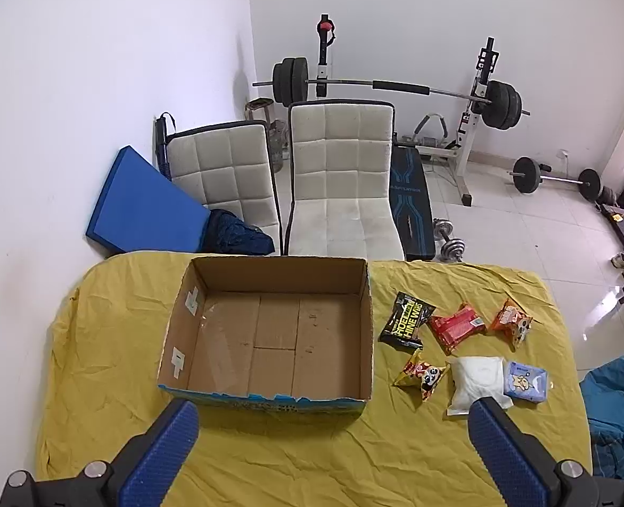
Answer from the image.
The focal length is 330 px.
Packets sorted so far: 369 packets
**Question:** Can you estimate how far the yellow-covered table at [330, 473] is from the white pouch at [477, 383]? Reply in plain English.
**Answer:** The vector from the white pouch at [477, 383] to the yellow-covered table at [330, 473] has a length of 29.7 cm.

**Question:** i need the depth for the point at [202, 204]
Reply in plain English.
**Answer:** From the viewpoint of this photo, the point at [202, 204] is 122.2 cm away.

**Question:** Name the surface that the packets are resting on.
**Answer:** A yellow cloth

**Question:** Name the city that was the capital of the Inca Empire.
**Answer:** The capital of the Inca Empire was Cusco.

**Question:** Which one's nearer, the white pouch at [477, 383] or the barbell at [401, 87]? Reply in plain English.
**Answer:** Comparing the white pouch at [477, 383] with the barbell at [401, 87], the nearer to the camera is the white pouch.

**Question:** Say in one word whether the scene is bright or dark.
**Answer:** Bright

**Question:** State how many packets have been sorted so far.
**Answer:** So far, 369 packets have been sorted.

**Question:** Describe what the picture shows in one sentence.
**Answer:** An open, empty cardboard box sits beside several small packets on a yellow cloth, with chairs and weightlifting equipment behind it.

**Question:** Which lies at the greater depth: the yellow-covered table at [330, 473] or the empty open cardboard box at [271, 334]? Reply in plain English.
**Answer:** From the camera's viewpoint, the farther of the yellow-covered table at [330, 473] and the empty open cardboard box at [271, 334] is the empty open cardboard box.

